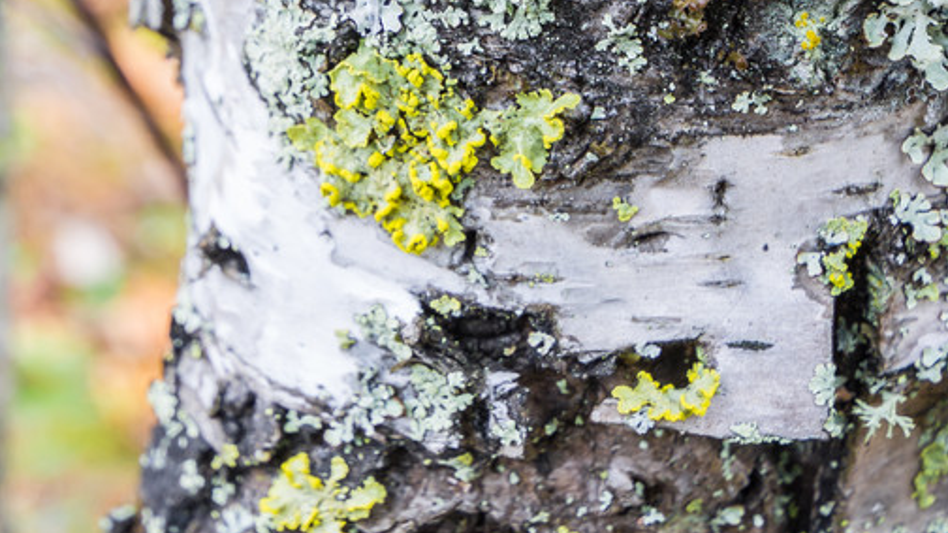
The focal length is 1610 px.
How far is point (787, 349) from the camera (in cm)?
21.0
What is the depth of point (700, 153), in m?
0.20
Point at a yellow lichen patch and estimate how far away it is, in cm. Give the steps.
Pixel: (418, 145)
Opposite edges: (290, 142), (561, 136)
Size in pixels = √((561 − 290)² + (142 − 136)²) = 271 px
Physical size ≈ 3.6 cm
Distance from the camera = focal length × physical size ÷ size in pixels = 1610 × 3.6 ÷ 271 = 21.4 cm
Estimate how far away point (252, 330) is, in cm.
23.5
